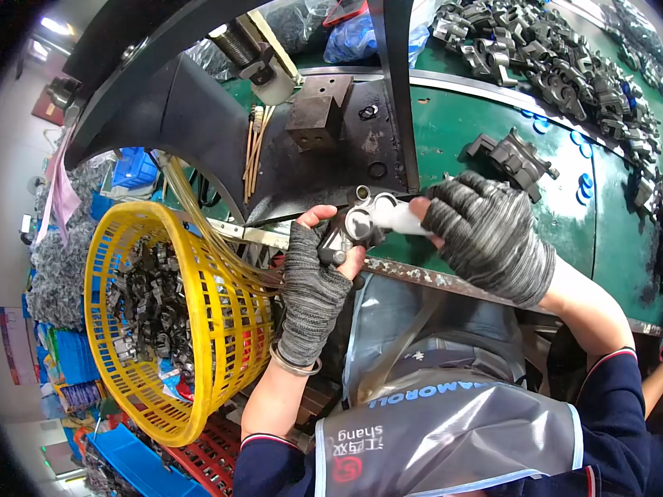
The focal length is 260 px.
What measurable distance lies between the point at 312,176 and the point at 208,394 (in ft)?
1.124

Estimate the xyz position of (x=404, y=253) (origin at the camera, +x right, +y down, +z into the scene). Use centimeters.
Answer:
(8.7, 0.6, 29.5)

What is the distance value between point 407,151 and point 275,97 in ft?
0.489

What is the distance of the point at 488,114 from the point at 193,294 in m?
0.485

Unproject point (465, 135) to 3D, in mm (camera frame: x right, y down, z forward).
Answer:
(180, -158, 291)

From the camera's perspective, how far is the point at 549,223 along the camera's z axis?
0.787ft

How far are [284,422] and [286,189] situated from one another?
305 mm

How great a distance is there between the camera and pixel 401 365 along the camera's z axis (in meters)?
0.323

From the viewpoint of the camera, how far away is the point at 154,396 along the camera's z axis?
0.460 meters

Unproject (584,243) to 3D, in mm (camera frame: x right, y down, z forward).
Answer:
(342, -11, 216)

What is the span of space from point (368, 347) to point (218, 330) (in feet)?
0.844

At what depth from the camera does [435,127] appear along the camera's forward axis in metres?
0.306

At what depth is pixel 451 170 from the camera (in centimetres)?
29.3

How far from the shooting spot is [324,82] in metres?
0.342

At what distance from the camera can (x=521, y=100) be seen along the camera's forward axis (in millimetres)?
262

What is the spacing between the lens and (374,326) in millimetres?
441

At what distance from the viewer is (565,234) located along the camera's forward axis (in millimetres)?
231

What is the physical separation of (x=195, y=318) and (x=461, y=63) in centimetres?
55.7
